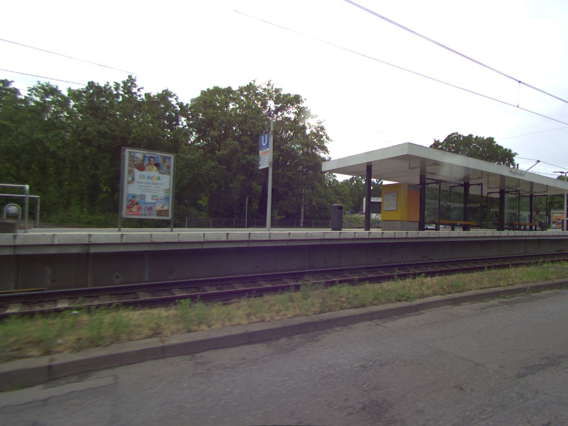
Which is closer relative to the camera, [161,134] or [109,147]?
[161,134]

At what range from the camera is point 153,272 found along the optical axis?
8.42m

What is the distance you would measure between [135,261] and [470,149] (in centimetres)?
5503

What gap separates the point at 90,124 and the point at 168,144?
7.20 m

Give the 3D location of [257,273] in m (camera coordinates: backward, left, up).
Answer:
(-9.77, 0.73, -1.63)

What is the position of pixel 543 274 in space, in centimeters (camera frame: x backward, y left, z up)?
(-863, -647, -147)

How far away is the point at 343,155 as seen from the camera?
600 inches

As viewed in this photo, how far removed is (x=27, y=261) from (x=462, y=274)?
9498 millimetres

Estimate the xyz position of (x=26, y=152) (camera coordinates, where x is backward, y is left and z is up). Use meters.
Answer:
(-34.74, 25.37, 5.76)

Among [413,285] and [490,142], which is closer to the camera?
[413,285]

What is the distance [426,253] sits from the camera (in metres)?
13.8

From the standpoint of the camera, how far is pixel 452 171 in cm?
1607

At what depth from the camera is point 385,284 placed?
6.86 metres

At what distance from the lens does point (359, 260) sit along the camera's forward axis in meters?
11.9

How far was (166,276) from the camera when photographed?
860cm

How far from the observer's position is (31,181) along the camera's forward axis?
33.8 metres

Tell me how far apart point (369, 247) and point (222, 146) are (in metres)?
22.6

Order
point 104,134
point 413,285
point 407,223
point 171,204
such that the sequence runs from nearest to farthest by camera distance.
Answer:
point 413,285 < point 171,204 < point 407,223 < point 104,134

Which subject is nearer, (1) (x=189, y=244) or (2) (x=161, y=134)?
(1) (x=189, y=244)

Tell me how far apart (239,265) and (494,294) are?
6042 millimetres

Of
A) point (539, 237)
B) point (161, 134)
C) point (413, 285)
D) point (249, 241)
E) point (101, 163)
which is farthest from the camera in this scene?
point (101, 163)

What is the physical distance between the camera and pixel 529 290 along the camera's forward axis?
7.63 meters

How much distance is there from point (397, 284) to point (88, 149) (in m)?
37.1
